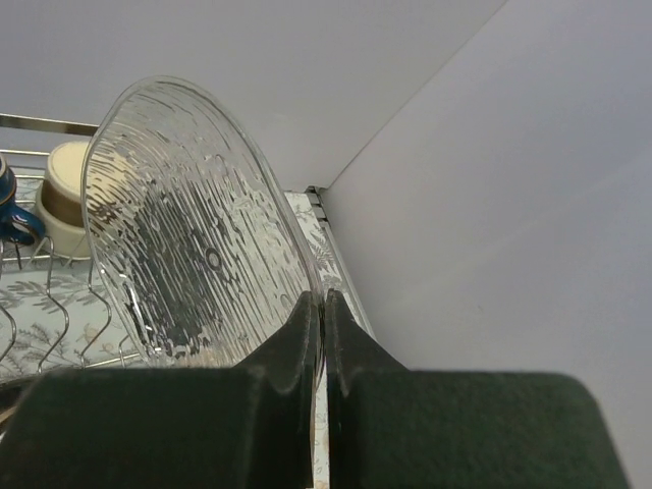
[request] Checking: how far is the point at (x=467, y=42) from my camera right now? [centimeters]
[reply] 51.0 cm.
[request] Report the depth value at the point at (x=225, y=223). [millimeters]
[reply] 174 mm.
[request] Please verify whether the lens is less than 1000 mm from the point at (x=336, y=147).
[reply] Yes.
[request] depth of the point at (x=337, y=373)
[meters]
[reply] 0.075 m.
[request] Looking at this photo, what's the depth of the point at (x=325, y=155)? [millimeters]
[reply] 624 mm.
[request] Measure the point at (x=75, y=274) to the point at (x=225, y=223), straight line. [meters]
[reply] 0.293 m.
